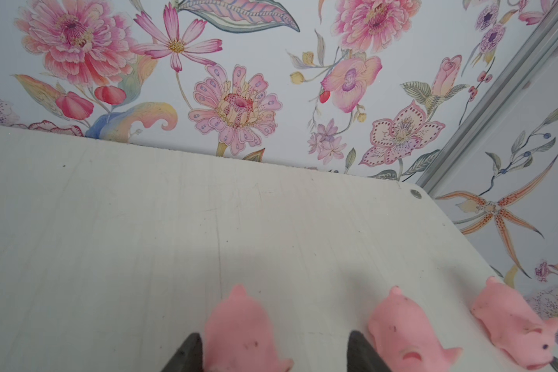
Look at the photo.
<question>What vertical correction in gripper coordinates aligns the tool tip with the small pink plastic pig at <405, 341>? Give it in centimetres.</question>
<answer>It's 2.5 cm down.</answer>
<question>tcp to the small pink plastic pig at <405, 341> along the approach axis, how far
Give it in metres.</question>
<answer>Around 0.020 m forward.</answer>
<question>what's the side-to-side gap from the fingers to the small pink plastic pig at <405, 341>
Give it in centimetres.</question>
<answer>6.2 cm right, approximately.</answer>
